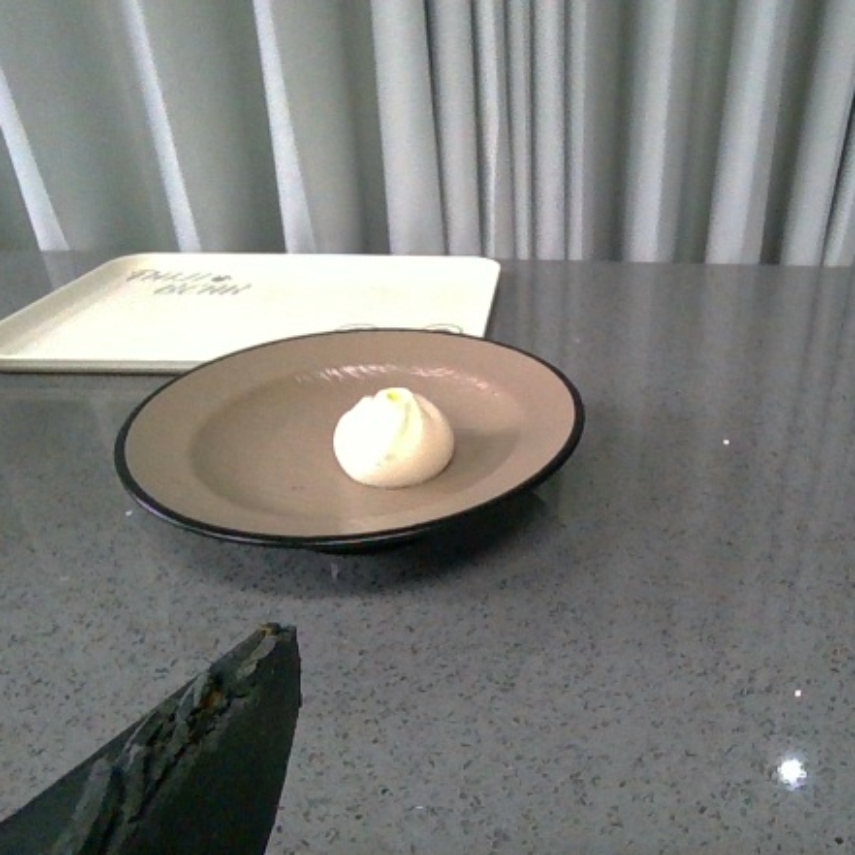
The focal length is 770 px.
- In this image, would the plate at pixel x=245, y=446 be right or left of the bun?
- left
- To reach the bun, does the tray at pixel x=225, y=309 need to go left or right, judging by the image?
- right
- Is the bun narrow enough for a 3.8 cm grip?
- no
